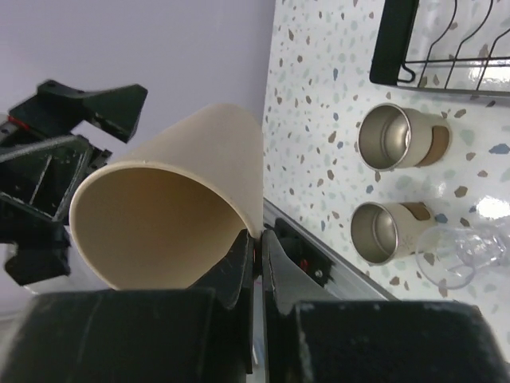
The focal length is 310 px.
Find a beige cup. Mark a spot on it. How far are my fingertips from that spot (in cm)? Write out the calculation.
Where the fingertips would meet: at (258, 234), depth ≈ 14.9 cm
Beige cup: at (386, 230), depth ≈ 42.9 cm
Ahead = object depth − fingertip depth = 42.9 − 14.9 = 28.0 cm
Right of the fingertips ≈ 17.4 cm
Down from the fingertips ≈ 3.0 cm
Straight-line distance = √(ahead² + right² + down²) = √(28.0² + 17.4² + 3.0²) = 33.1 cm
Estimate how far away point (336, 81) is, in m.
0.54
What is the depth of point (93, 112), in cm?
31.7
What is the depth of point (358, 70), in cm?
49.5
